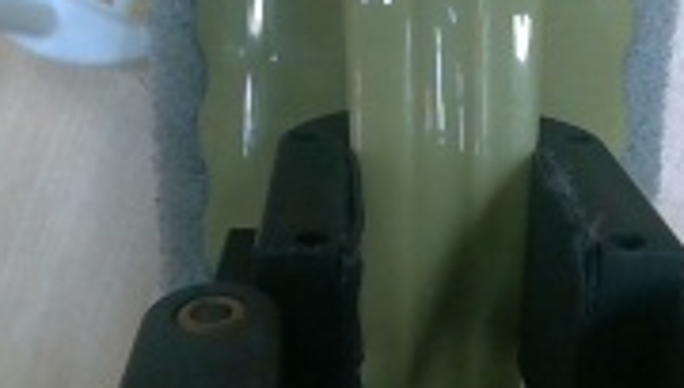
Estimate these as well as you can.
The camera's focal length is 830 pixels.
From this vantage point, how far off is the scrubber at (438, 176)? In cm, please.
Approximately 9.2 cm

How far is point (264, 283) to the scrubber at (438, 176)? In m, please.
Approximately 0.025 m

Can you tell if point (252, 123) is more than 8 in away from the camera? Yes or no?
No

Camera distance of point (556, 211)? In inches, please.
Approximately 3.4 in

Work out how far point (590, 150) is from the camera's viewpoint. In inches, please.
Approximately 3.7 in

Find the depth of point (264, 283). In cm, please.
Approximately 7.8 cm

